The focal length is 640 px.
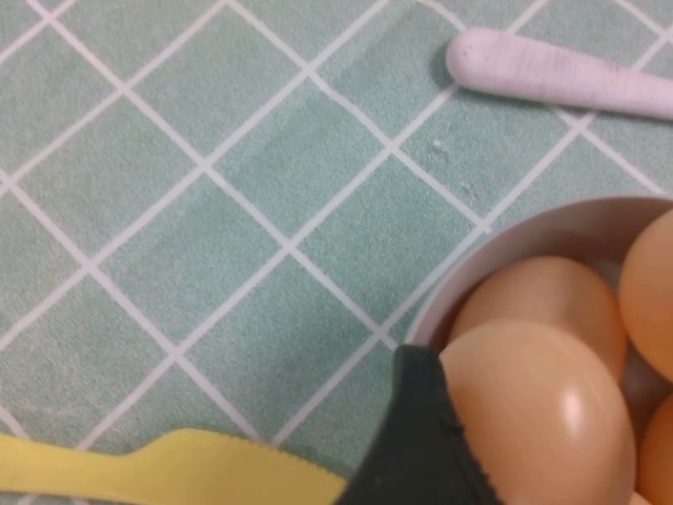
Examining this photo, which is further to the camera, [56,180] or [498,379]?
[56,180]

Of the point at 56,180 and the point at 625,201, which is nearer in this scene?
the point at 625,201

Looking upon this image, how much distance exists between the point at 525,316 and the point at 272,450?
84 millimetres

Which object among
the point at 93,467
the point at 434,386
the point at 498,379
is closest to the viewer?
the point at 434,386

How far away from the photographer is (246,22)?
23.1 centimetres

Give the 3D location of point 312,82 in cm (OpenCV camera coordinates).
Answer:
(-0.9, -6.1, 22.4)

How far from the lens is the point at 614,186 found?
0.209 metres

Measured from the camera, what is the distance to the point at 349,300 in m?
0.202

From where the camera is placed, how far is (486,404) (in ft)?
0.394

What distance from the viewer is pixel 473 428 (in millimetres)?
118

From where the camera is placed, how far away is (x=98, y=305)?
0.204 metres

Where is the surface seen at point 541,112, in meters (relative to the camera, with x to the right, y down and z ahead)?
(0.068, -0.049, 0.217)

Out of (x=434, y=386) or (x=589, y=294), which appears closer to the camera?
(x=434, y=386)

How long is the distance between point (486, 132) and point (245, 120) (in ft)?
0.269

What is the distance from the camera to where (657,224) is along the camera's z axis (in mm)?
143

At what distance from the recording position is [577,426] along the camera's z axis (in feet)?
0.386

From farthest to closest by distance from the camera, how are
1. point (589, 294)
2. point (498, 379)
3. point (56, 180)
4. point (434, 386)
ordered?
point (56, 180) > point (589, 294) > point (498, 379) > point (434, 386)

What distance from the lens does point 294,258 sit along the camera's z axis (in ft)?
0.677

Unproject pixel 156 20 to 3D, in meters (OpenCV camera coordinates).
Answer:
(-0.066, -0.086, 0.233)

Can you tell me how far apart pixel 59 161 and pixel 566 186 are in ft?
0.555

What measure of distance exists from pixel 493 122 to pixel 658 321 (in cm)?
10.2

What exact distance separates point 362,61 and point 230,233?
0.251 feet

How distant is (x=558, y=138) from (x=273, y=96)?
98 millimetres
